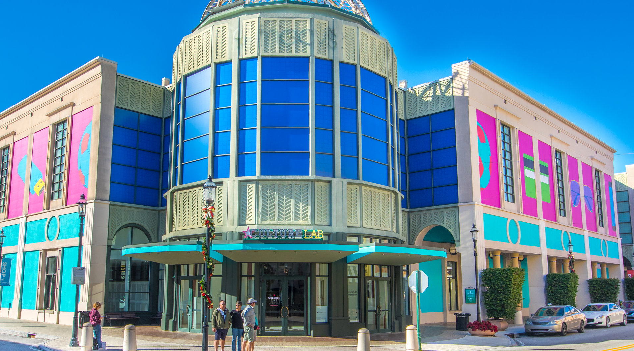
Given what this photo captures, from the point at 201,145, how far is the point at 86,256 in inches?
396

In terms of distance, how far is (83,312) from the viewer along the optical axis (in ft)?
80.8

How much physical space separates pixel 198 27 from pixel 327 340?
17.6 m

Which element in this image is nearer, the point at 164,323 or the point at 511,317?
the point at 164,323

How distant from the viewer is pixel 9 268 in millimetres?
38763

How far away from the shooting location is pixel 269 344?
22.4 m

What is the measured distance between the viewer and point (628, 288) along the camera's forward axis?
5687 centimetres

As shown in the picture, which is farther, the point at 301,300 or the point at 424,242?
the point at 424,242

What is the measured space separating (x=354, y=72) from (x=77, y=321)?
16.6 m

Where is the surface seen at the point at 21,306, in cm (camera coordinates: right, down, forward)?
(-1854, 821, 3661)

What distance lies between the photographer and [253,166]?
26723 mm

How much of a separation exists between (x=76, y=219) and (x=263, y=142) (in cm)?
1364

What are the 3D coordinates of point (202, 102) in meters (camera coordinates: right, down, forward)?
(-5.64, -3.60, 28.79)

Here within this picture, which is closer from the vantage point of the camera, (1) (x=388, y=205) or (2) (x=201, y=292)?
(2) (x=201, y=292)

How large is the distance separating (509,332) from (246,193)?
1566 cm

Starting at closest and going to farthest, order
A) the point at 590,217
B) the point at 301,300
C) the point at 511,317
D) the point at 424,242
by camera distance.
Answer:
the point at 301,300
the point at 511,317
the point at 424,242
the point at 590,217

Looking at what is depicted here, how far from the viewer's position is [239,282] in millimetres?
25781

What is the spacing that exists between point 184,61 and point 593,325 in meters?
27.0

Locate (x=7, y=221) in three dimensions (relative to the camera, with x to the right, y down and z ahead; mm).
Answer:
(-21405, 3160, 40118)

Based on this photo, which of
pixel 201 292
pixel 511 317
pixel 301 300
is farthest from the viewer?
pixel 511 317

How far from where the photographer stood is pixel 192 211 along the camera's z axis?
27.7 m

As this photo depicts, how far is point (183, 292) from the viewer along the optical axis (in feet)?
91.1

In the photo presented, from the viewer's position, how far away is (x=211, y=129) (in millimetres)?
27754
